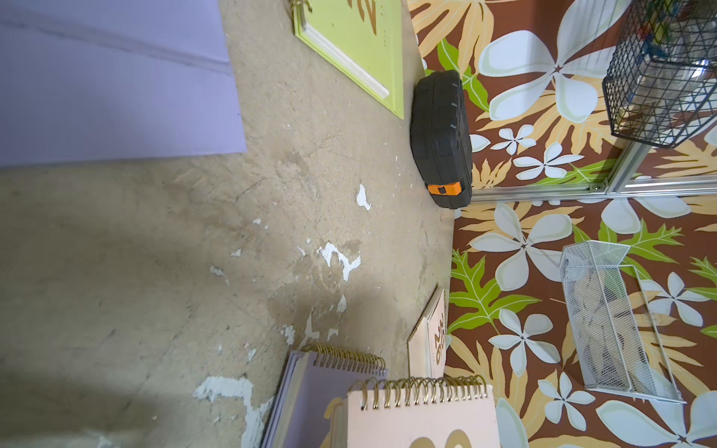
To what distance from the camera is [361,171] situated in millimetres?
249

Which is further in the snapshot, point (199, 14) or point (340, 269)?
point (340, 269)

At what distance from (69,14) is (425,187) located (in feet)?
1.463

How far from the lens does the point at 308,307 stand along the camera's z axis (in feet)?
0.587

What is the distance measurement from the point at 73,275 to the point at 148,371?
0.142ft

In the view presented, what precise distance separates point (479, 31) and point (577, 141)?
0.358 meters

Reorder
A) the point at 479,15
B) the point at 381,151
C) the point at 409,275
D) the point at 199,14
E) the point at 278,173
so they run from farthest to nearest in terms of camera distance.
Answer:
the point at 479,15 → the point at 409,275 → the point at 381,151 → the point at 278,173 → the point at 199,14

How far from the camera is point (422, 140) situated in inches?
14.47

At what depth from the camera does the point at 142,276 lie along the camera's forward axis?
0.096 m

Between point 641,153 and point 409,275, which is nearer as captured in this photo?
point 409,275

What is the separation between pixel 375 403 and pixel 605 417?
679mm

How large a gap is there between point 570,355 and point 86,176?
0.813m

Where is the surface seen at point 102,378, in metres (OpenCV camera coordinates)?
(-0.088, 0.050, 0.086)

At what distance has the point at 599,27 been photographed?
0.387 metres

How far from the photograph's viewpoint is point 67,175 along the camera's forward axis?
0.258 feet

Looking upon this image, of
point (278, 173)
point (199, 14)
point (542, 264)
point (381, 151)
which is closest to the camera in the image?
point (199, 14)

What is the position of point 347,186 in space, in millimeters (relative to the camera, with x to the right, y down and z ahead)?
(-9, -32, 226)

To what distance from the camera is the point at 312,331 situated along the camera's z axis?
0.601 feet

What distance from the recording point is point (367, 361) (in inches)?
9.05

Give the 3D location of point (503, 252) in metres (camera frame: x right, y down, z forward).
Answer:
(0.424, 0.080, 0.731)

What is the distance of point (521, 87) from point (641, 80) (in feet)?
0.682

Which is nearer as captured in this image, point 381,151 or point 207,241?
point 207,241

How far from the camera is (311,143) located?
18.2 centimetres
